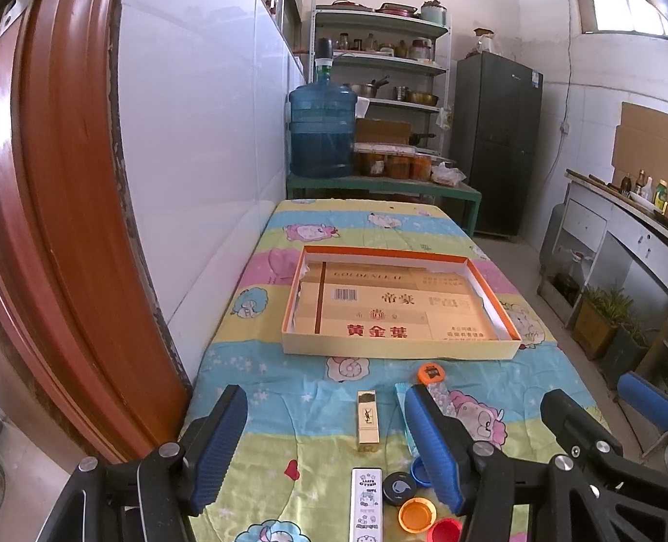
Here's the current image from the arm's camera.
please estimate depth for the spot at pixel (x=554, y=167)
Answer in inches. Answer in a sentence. Measured from the camera, the spot at pixel (x=554, y=167) is 69.4 in away.
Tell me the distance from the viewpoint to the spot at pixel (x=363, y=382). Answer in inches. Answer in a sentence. The spot at pixel (x=363, y=382) appears at a camera distance of 11.7 in.
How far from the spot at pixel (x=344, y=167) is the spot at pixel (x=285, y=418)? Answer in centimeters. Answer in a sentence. Between the spot at pixel (x=285, y=418) and the spot at pixel (x=344, y=167), the distance is 105.6 cm.
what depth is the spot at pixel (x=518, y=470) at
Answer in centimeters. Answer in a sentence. The depth of the spot at pixel (x=518, y=470) is 6.0 cm.
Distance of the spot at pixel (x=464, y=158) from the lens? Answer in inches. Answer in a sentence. The estimated depth of the spot at pixel (x=464, y=158) from the camera is 78.0 in.
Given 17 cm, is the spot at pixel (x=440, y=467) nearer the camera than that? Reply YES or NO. YES.
